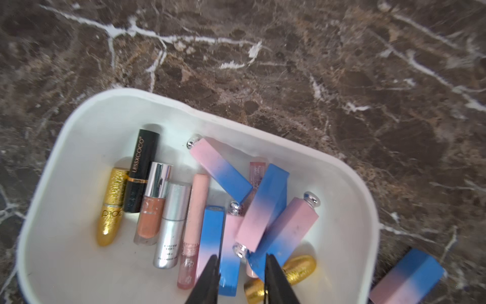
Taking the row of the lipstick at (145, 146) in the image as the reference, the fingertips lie below it.
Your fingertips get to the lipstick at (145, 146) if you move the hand 9.8 centimetres to the left, 1.6 centimetres up and 9.3 centimetres forward.
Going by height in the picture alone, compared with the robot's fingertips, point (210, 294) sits lower.
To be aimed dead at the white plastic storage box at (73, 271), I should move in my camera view down.
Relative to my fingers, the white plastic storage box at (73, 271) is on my left.
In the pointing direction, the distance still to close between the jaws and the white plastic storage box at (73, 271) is 2.2 centimetres.
